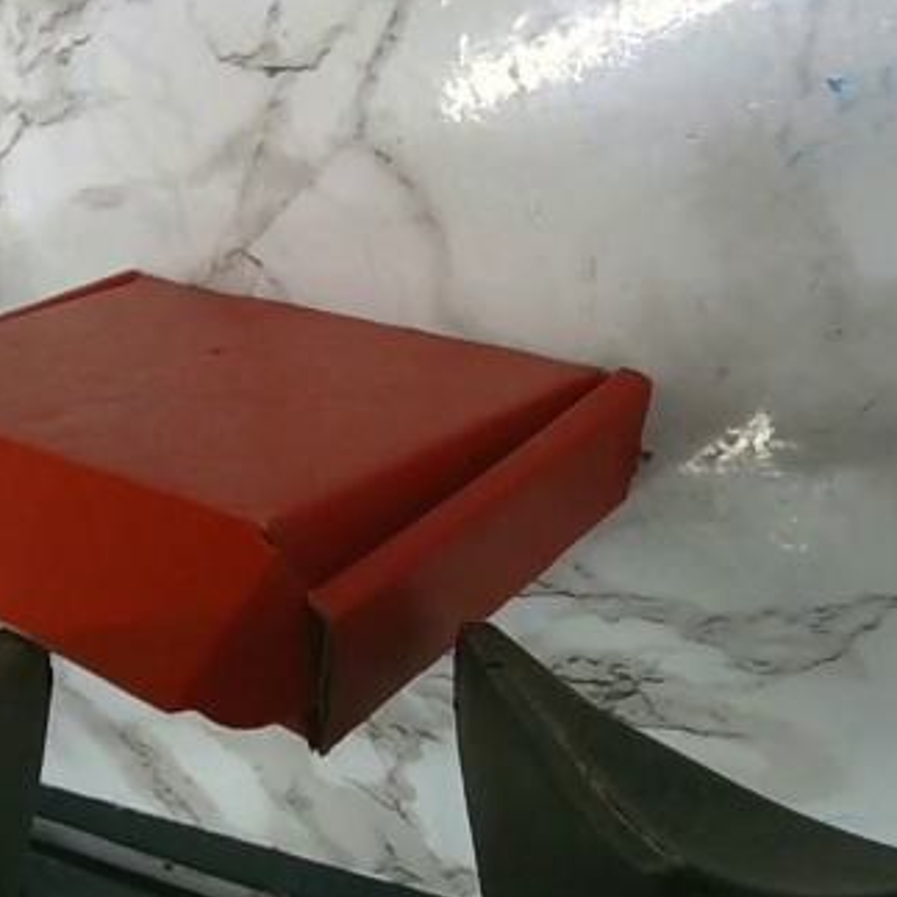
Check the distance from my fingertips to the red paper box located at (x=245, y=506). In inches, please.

1.1 in

